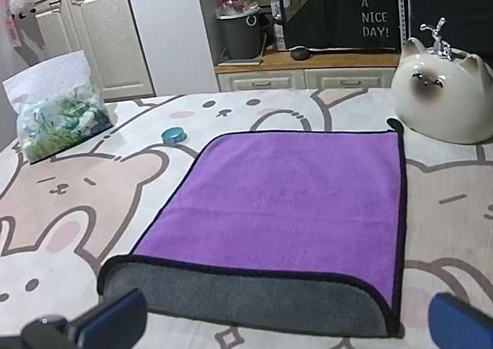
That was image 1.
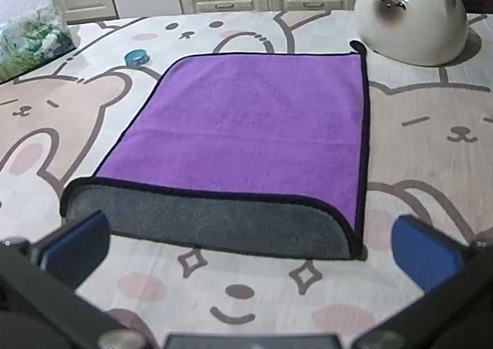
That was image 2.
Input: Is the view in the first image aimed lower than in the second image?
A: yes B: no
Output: B
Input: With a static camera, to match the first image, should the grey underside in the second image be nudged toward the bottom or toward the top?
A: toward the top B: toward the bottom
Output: B
